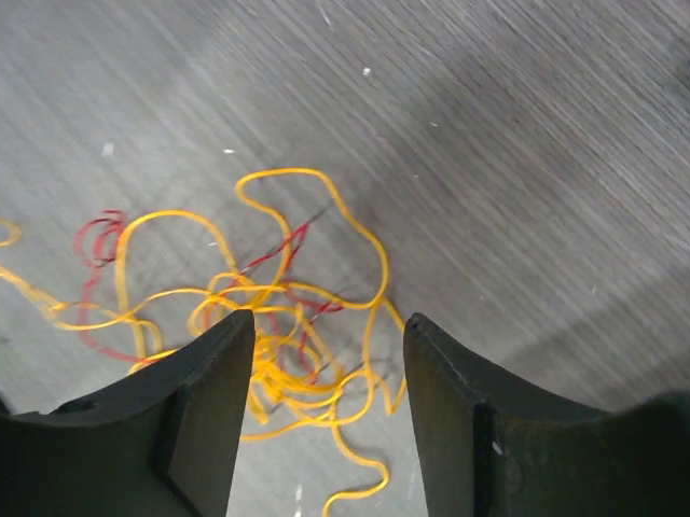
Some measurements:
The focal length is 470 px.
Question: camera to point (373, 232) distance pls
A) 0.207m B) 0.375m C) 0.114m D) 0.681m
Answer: A

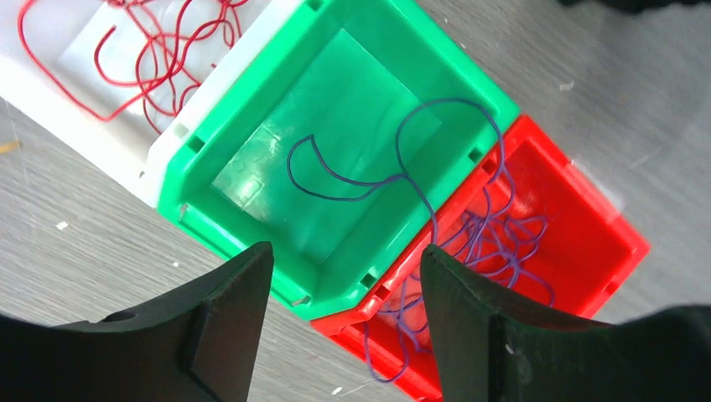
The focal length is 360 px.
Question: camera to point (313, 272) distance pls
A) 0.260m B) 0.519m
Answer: A

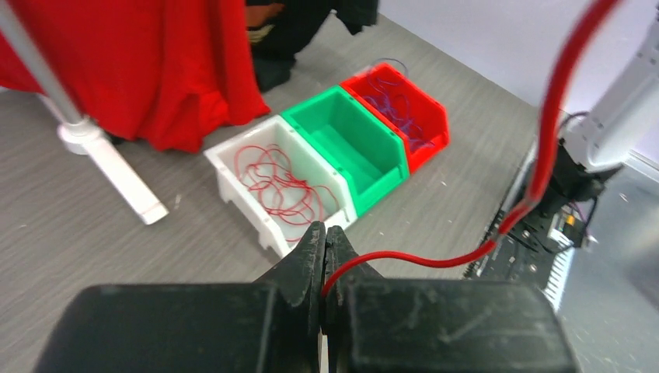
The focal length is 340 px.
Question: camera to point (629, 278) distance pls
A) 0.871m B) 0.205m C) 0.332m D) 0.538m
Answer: D

